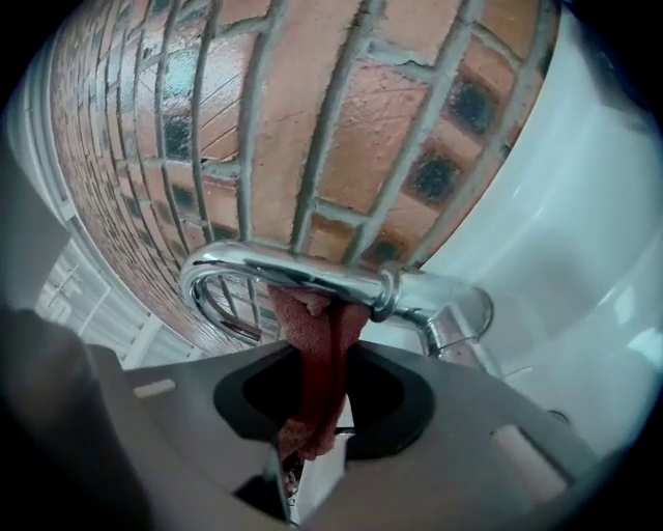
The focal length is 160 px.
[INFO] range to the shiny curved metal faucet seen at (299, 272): 10.3 cm.
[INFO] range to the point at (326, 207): 13.3 cm.
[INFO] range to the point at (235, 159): 11.0 cm.
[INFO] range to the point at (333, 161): 10.6 cm.
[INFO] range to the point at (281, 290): 10.3 cm.
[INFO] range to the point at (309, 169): 11.2 cm.
